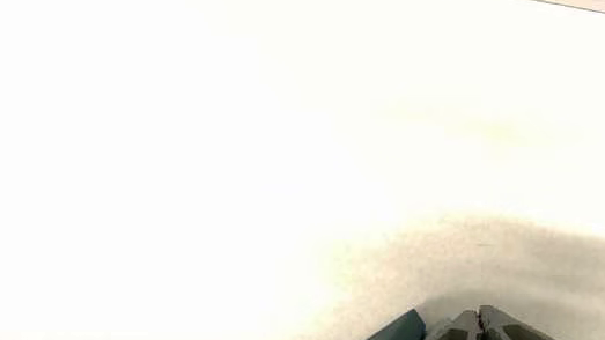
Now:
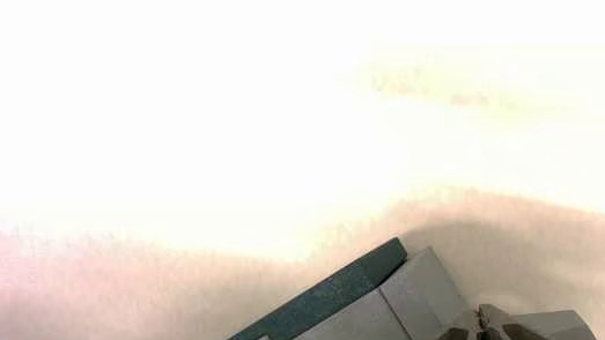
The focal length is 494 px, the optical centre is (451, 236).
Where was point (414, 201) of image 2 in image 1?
out of view
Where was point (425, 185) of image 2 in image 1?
hidden
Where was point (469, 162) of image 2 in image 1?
hidden
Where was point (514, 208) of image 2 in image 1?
out of view
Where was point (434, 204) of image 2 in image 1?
out of view
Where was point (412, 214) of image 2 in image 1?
out of view
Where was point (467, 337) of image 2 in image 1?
on the gripper
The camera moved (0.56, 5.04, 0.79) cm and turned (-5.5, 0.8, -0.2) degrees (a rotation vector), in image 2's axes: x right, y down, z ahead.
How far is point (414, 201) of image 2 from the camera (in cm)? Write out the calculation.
Same point in image 1: out of view, so can't triangulate
Depth by eye ≈ 22.9 cm
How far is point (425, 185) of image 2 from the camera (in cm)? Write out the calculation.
Same point in image 1: hidden, so can't triangulate
Depth by eye ≈ 22.8 cm
